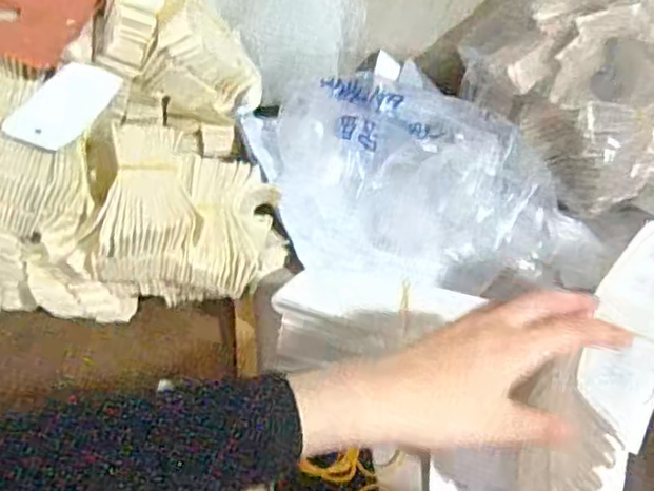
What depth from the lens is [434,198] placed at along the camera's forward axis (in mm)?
650

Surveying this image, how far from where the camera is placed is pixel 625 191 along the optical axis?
0.66 m

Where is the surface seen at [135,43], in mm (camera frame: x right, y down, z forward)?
(-167, -175, 615)

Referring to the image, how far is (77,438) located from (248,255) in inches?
8.35

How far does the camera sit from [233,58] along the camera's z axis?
650 millimetres

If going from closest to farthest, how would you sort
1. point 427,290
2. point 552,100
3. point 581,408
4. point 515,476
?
point 581,408
point 515,476
point 427,290
point 552,100

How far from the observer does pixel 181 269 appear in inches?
22.15

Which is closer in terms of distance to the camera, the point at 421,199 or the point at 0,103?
the point at 0,103

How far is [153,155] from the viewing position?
0.58 metres

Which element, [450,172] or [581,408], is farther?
[450,172]

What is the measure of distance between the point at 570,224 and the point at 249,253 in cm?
29.7

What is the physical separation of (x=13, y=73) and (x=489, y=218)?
42.3 cm

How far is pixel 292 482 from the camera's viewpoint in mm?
502

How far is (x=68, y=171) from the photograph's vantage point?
53.4 cm

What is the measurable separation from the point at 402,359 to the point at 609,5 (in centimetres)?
48.0

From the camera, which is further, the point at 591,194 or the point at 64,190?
the point at 591,194

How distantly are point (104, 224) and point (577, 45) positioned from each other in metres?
0.47

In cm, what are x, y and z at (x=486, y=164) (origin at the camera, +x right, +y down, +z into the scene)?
(14.2, -7.2, 62.8)

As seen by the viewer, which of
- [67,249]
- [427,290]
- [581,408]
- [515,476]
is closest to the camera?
[581,408]

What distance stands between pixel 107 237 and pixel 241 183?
126 millimetres

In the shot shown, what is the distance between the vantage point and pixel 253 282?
602 millimetres

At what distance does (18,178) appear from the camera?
1.709ft

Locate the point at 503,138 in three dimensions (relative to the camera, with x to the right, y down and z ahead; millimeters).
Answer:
(160, -96, 632)
